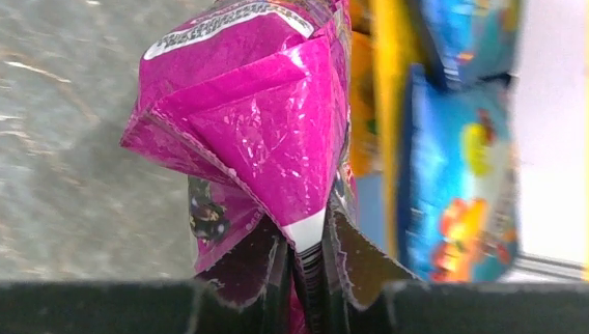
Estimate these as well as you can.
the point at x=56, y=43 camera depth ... 0.285 m
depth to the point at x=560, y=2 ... 0.575 m
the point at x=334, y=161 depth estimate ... 0.115 m
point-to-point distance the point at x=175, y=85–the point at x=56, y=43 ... 0.218 m
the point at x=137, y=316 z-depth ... 0.033 m
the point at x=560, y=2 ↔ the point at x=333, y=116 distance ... 0.615 m
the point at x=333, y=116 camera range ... 0.112 m
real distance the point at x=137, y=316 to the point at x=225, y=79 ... 0.082 m
